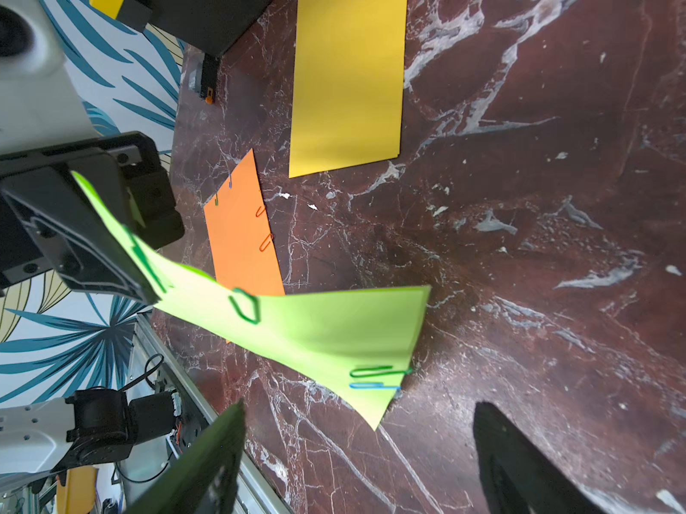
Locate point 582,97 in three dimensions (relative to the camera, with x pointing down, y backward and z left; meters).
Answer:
(-0.085, -0.156, -0.137)

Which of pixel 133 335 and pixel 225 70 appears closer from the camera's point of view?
pixel 225 70

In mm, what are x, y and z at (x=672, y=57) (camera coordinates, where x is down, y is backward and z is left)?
(-92, -133, -163)

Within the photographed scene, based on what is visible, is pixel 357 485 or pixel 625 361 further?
pixel 357 485

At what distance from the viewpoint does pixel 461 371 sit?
197 mm

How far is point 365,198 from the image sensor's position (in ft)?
0.86

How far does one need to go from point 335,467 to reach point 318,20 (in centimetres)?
42.5

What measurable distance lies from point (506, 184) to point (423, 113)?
8.7 cm

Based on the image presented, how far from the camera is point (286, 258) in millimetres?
337

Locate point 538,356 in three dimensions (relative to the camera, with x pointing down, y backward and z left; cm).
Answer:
(5.5, -16.7, -11.7)

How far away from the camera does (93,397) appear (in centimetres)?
42.3

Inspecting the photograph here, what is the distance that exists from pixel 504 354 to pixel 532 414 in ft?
0.11

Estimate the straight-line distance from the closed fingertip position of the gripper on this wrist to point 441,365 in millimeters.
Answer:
132

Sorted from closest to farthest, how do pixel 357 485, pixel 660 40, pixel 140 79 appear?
pixel 660 40 < pixel 357 485 < pixel 140 79

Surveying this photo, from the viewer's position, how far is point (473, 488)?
0.19 m

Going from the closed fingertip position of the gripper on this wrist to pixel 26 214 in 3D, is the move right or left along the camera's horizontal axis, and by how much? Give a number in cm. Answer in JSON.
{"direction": "left", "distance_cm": 15.6}

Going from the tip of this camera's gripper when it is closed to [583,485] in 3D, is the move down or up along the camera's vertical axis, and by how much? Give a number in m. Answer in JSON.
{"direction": "down", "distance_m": 0.066}

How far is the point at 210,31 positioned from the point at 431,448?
53.8 cm

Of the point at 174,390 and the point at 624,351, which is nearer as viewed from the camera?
the point at 624,351

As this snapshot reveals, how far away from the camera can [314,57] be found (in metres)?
0.32

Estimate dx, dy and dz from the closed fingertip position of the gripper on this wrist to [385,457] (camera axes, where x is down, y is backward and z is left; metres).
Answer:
(0.103, -0.141, -0.030)

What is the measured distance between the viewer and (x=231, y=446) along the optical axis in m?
0.09

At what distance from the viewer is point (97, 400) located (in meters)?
0.42

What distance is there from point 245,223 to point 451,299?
292 millimetres

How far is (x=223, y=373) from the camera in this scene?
1.392 feet

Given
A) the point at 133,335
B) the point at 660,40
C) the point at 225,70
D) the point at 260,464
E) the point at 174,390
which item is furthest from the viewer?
the point at 133,335

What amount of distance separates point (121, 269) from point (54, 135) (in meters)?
0.09
